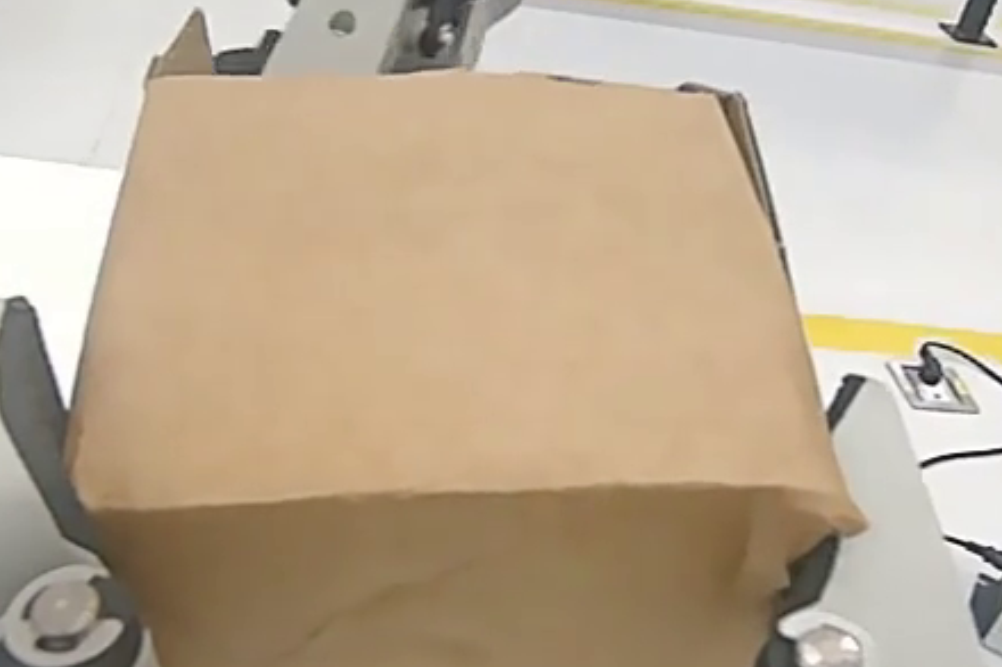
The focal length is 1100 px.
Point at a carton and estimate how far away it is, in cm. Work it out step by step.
Location: (429, 310)
Opposite edges: (69, 465), (836, 465)
Size in the image = 836 - 69 = 767 px
Real size ≈ 7.1 cm
Distance = focal length * real size / size in the image = 1100 * 7.1 / 767 = 10.2 cm
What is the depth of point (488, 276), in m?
0.114
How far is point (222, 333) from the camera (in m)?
0.109
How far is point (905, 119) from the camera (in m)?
2.607
